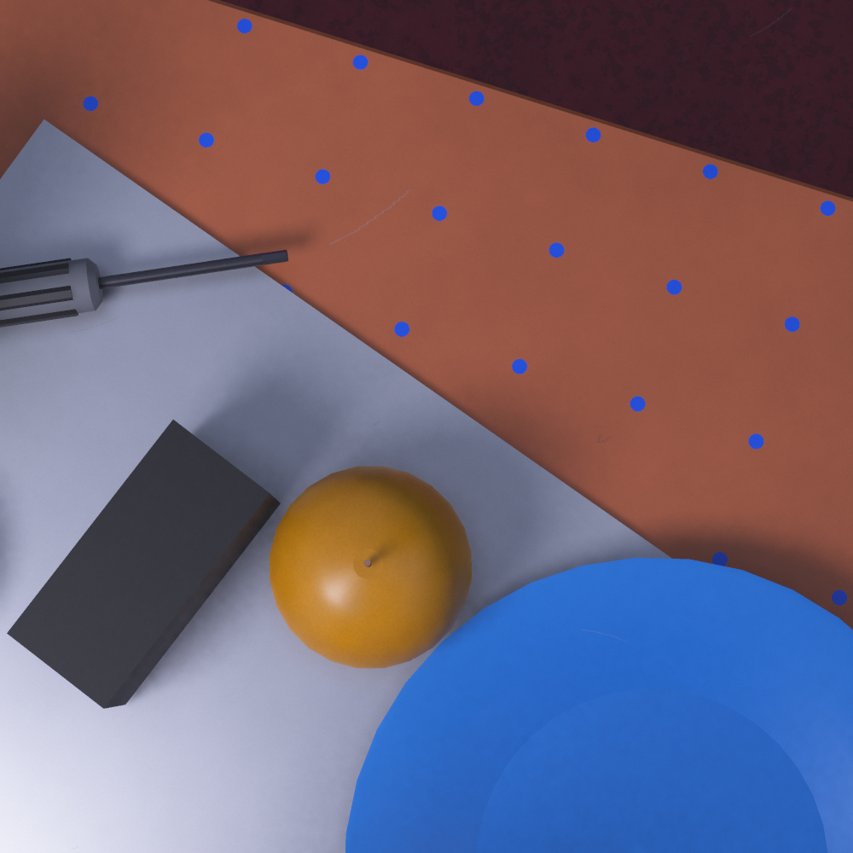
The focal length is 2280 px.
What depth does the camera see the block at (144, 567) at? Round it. 85 cm, roughly.
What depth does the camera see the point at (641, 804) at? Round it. 89 cm, roughly.
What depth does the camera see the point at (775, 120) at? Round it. 161 cm, roughly.
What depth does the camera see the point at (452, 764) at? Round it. 89 cm, roughly.
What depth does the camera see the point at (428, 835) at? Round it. 89 cm, roughly.
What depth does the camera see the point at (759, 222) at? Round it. 92 cm, roughly.
